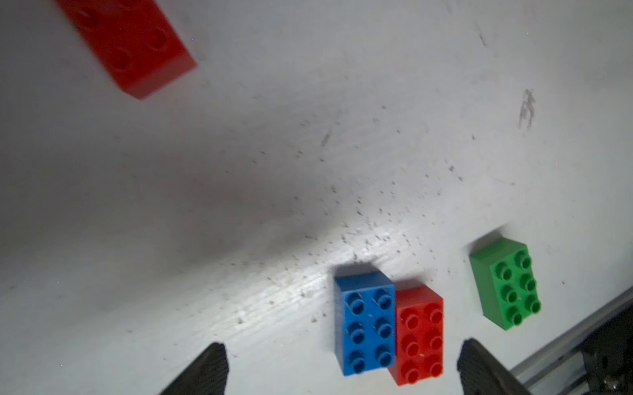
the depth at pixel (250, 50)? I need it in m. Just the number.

0.146

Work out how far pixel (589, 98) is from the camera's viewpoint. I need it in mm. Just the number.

190

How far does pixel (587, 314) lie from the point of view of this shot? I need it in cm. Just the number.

21.2

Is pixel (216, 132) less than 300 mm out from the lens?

Yes.

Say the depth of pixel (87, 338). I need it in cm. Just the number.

14.7

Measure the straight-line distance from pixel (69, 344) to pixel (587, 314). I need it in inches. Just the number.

14.1

